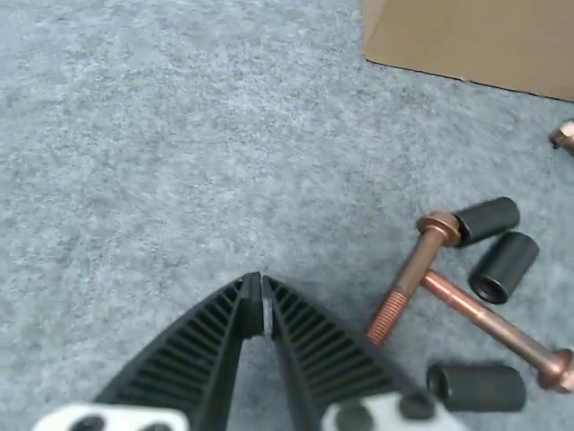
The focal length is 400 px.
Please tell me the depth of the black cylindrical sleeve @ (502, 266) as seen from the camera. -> 18.7 cm
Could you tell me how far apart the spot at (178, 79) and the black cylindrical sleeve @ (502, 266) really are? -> 19.0 cm
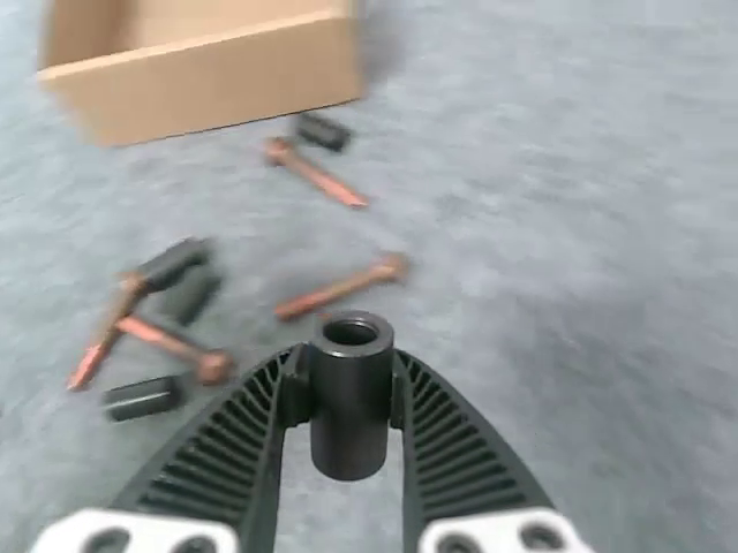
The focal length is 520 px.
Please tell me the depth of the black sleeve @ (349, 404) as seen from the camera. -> 12.1 cm
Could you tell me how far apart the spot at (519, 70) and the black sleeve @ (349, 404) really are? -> 29.8 cm
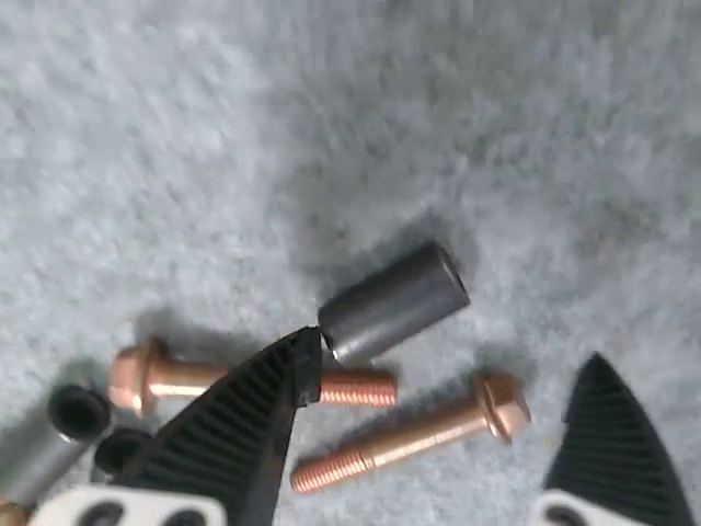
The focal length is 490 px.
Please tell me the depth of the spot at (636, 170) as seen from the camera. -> 11.7 cm
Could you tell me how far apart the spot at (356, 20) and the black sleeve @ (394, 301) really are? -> 6.4 cm
